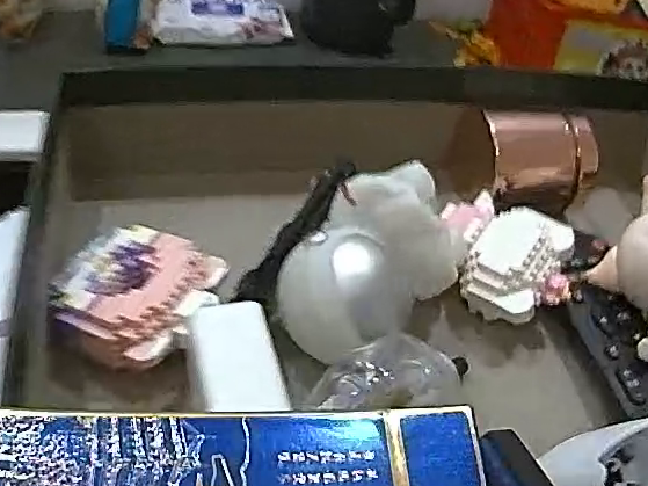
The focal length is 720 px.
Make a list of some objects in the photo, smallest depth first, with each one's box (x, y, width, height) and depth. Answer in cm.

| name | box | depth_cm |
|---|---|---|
| clear plastic container | [306, 333, 161, 78] | 21.4 |
| copper metal cup | [456, 110, 143, 106] | 27.0 |

